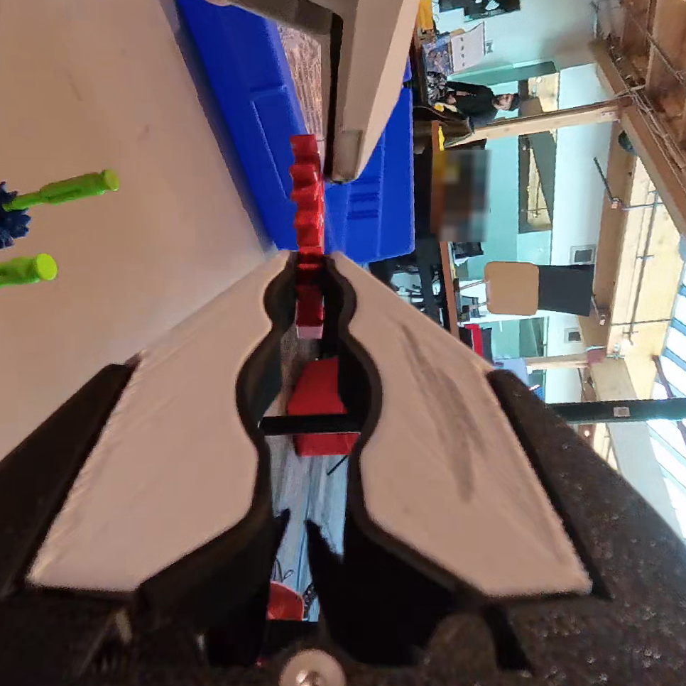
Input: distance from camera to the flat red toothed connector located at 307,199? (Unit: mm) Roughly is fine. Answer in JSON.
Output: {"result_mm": 139}
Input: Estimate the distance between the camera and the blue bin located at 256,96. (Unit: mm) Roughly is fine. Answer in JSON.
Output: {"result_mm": 315}
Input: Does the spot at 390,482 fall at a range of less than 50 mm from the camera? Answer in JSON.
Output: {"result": false}
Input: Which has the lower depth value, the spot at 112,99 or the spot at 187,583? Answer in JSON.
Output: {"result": "spot at 187,583"}
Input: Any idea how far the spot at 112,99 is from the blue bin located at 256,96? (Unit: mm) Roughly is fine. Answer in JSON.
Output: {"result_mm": 101}
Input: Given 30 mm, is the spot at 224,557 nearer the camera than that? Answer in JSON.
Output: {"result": false}
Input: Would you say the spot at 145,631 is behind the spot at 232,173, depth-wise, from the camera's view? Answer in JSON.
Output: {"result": false}
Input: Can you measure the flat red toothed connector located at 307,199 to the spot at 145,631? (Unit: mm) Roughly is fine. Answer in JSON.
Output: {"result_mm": 103}
